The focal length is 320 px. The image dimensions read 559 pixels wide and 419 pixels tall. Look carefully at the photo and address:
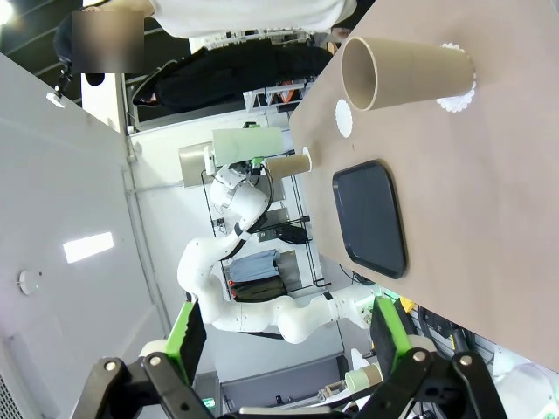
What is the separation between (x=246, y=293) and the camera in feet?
13.39

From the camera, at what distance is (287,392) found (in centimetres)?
463.8

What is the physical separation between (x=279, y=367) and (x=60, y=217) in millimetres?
3796

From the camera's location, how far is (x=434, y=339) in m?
0.79

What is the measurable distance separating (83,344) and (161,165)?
110.18 inches

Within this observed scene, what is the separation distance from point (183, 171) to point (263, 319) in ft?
11.59

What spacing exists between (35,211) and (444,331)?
261.7cm

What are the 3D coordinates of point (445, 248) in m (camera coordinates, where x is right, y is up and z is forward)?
(0.272, -0.053, 0.474)

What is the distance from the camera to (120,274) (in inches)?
129.72

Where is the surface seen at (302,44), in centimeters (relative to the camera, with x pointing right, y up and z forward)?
(19.7, 165.2, 271.2)

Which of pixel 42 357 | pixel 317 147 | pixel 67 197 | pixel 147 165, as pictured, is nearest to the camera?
pixel 317 147

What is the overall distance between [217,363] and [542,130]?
5065mm

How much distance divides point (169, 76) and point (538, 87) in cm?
253.7

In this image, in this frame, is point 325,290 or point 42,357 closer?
point 42,357

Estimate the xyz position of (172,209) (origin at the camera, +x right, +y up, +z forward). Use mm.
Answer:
(-1560, 105, 4314)

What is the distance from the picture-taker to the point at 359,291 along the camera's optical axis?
114.6 centimetres

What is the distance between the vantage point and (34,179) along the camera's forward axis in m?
1.92

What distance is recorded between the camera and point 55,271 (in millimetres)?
2030

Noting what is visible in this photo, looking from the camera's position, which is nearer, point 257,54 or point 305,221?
point 257,54

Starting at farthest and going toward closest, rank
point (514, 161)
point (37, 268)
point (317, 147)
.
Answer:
point (37, 268)
point (317, 147)
point (514, 161)

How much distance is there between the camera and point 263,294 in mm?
4096

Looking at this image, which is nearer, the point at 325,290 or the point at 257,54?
the point at 257,54

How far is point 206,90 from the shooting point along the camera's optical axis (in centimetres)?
229.4
